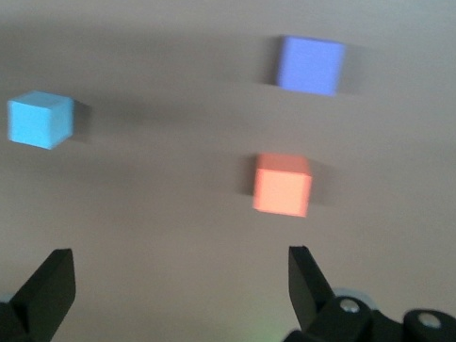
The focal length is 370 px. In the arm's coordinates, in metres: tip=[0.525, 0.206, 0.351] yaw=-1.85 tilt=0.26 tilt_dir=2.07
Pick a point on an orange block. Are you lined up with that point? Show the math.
Orange block: pixel (284, 178)
Where the gripper would land: (242, 89)
Gap right in the image ≈ 0.060 m
Gap up in the image ≈ -0.103 m
Image right, in the arm's axes = (cos(yaw), sin(yaw)) = (cos(-1.85), sin(-1.85)) = (-0.276, -0.961)
Image up, in the arm's axes = (-sin(yaw), cos(yaw)) = (0.961, -0.276)
Move = gap right · image right + gap up · image up = 0.060 · (-0.276, -0.961) + (-0.103) · (0.961, -0.276) = (-0.116, -0.029) m
Target = tip + move = (0.525, 0.206) + (-0.116, -0.029) = (0.409, 0.177) m
Distance to move = √((-0.116)² + (-0.029)²) = 0.120 m
Lined up (within 0.02 m)? 0.120 ≥ 0.02, so no
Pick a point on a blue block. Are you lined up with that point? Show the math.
Blue block: pixel (40, 117)
Where the gripper would land: (242, 89)
Gap right in the image ≈ -0.265 m
Gap up in the image ≈ -0.029 m
Image right, in the arm's axes = (cos(yaw), sin(yaw)) = (cos(-1.85), sin(-1.85)) = (-0.276, -0.961)
Image up, in the arm's axes = (-sin(yaw), cos(yaw)) = (0.961, -0.276)
Move = gap right · image right + gap up · image up = -0.265 · (-0.276, -0.961) + (-0.029) · (0.961, -0.276) = (0.045, 0.263) m
Target = tip + move = (0.525, 0.206) + (0.045, 0.263) = (0.570, 0.469) m
Distance to move = √(0.045² + 0.263²) = 0.267 m
Lined up (within 0.02 m)? 0.267 ≥ 0.02, so no
